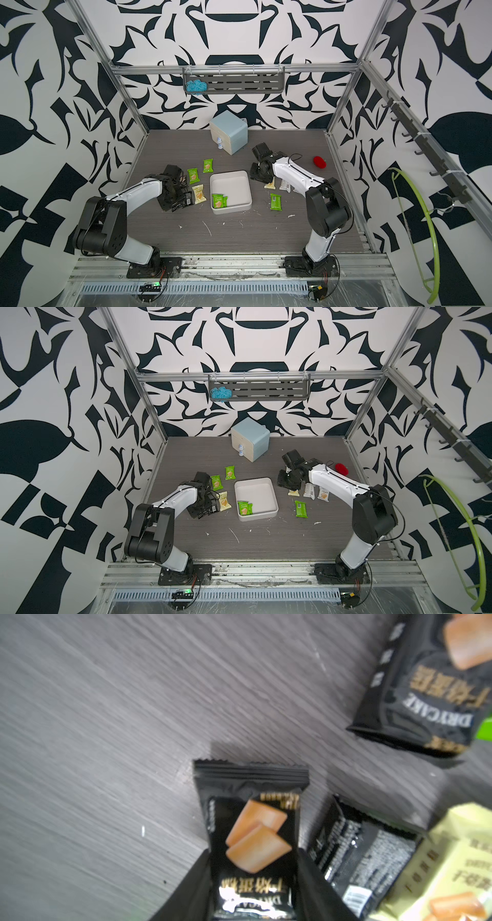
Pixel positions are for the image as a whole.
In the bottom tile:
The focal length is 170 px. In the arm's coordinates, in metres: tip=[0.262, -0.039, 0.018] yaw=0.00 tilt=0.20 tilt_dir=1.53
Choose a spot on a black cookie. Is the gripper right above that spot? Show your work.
Black cookie: at (250, 799)
Spot straight below the gripper: (248, 861)
Gap right in the image ≈ 0.001 m
Gap up in the image ≈ 0.041 m
Image right, in the arm's axes = (cos(yaw), sin(yaw)) = (cos(0.00), sin(0.00)) = (1.000, 0.000)
Image up, in the arm's axes = (-sin(yaw), cos(yaw)) = (0.000, 1.000)
Move = gap right × image right + gap up × image up = 0.001 × (1.000, 0.000) + 0.041 × (0.000, 1.000) = (0.001, 0.041) m
Target = tip + move = (0.262, -0.039) + (0.001, 0.041) = (0.263, 0.002) m
Distance to move = √(0.001² + 0.041²) = 0.041 m
Lined up (within 0.02 m)? 0.041 ≥ 0.02, so no
